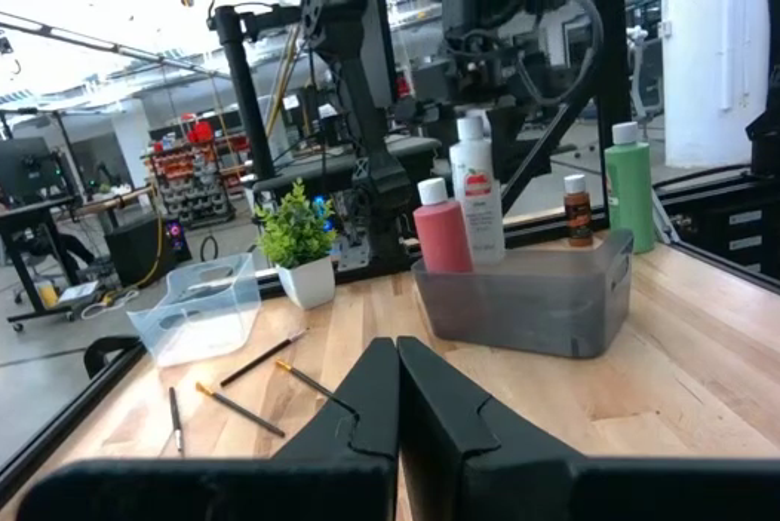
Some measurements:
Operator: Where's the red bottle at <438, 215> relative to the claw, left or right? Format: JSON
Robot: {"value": "right"}
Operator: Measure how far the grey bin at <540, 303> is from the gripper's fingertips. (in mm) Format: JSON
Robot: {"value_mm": 367}
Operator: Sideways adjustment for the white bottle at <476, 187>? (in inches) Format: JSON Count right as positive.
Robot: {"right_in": 5}
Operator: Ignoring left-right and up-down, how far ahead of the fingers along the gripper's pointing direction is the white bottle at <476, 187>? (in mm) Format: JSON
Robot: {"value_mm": 426}
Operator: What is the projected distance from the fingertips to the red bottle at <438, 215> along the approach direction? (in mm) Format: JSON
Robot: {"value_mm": 393}
